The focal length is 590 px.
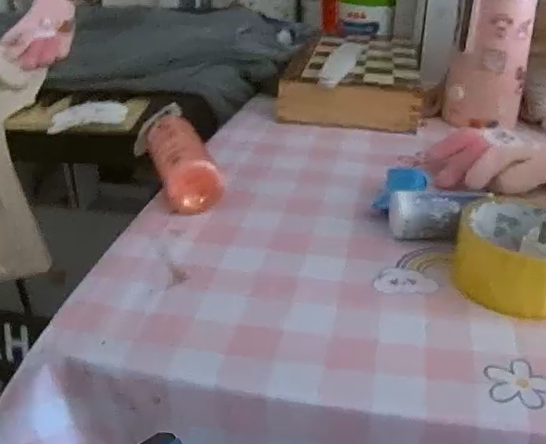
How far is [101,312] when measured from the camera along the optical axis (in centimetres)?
33.2

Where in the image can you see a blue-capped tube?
[430, 212]

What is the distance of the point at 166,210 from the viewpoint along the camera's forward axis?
0.44 meters

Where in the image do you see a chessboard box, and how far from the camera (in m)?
(353,86), 0.572 m

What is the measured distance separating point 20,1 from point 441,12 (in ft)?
2.56

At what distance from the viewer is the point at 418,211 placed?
0.38m

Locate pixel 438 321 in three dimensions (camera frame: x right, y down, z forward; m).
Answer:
(0.094, 0.057, 0.322)

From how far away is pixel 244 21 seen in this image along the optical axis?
687 millimetres

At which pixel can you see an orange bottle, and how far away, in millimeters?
(182, 161), 418 millimeters

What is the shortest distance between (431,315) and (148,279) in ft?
0.57

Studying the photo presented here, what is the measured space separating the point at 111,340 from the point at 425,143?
1.225 feet

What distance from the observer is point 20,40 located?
692 mm

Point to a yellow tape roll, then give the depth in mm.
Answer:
(522, 264), 312 mm

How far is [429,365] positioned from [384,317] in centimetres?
4.4

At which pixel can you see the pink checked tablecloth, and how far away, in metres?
(298, 334), 0.315 metres

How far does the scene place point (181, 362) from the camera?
297 millimetres

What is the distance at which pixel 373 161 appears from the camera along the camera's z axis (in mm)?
517

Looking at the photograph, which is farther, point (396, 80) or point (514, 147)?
point (396, 80)

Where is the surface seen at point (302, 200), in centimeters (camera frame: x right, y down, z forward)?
(2.3, -1.6, 45.1)

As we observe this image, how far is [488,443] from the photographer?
0.26 meters

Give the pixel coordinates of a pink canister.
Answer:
(491,55)

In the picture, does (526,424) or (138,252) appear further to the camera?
(138,252)

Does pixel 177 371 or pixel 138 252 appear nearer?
pixel 177 371
